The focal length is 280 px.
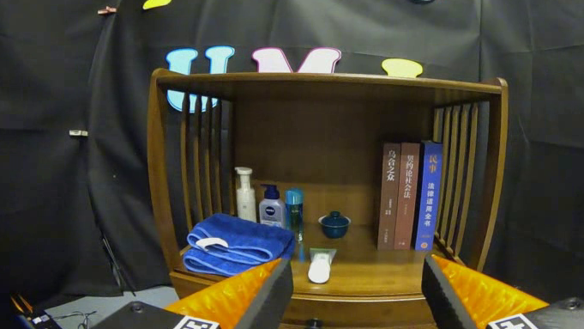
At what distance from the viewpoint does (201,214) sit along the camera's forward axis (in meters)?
0.591

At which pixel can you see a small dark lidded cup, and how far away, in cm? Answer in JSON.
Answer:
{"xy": [334, 224], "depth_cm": 63.2}

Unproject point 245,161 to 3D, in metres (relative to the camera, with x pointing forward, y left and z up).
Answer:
(0.770, 0.129, 0.007)

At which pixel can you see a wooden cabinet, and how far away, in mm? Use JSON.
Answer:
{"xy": [327, 186], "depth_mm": 737}

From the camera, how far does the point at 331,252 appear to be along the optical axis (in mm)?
568

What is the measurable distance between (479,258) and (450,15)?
1.116 m

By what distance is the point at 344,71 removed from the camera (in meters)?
0.990

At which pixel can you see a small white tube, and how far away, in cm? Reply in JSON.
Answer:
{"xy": [320, 267], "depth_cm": 47.5}

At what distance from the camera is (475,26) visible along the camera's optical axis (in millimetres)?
875

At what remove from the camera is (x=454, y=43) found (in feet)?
2.957

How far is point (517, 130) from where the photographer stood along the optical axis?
0.771 metres

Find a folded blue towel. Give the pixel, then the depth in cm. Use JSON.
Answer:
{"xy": [228, 244], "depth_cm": 49.2}

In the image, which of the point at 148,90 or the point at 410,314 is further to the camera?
the point at 148,90

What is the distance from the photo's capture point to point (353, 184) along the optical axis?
0.722 metres

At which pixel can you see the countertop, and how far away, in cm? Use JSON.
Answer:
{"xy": [370, 272], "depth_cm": 47.5}

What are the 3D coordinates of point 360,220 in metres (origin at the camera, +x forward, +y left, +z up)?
(0.733, -0.180, -0.176)

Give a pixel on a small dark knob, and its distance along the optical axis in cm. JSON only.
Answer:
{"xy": [314, 328], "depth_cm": 39.3}

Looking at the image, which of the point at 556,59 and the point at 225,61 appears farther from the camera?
the point at 225,61

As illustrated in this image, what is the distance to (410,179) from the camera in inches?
20.97

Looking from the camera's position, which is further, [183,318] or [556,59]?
[556,59]

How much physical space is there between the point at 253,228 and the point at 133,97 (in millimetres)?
1014

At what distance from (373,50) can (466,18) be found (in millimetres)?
480

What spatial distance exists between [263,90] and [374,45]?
688mm
